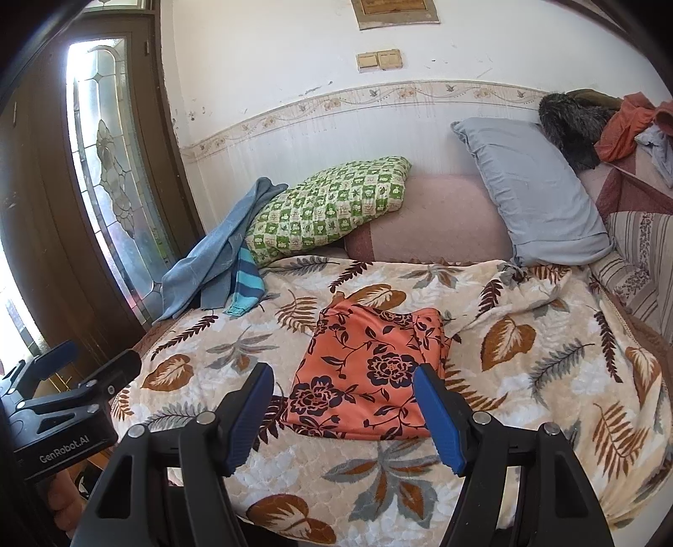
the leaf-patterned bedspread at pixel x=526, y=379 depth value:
314mm
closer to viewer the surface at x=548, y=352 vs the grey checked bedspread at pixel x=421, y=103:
Not in the image
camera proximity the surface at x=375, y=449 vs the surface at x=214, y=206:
The surface at x=375, y=449
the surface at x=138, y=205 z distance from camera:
837mm
